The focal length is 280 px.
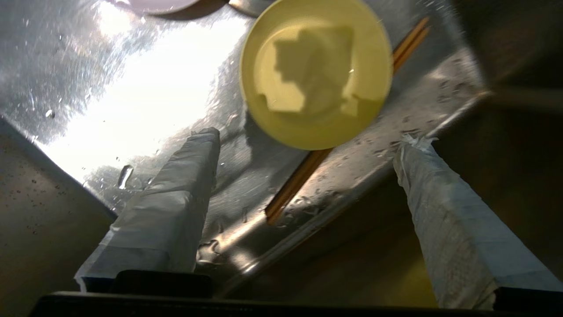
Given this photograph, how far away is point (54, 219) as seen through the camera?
0.245 m

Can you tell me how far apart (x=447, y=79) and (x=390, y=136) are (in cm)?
8.0

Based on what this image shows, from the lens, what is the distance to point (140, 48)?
237 mm

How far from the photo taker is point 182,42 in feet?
0.793

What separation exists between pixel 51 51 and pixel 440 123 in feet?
1.200

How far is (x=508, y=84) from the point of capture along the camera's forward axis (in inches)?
10.47

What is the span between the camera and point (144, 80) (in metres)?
0.244

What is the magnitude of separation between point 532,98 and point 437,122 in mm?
78

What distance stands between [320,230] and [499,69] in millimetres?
234

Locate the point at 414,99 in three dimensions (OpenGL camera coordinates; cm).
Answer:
(13.5, 6.2, -29.0)

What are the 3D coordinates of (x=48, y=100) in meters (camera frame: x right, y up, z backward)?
(-0.197, 0.049, -0.236)

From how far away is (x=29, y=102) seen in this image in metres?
0.234

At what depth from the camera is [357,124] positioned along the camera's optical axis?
25.0 cm

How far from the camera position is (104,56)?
234mm

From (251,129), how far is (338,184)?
0.359ft

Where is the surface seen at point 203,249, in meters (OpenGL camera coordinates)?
(-0.083, -0.095, -0.299)

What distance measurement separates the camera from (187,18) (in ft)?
0.781

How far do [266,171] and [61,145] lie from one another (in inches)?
7.17
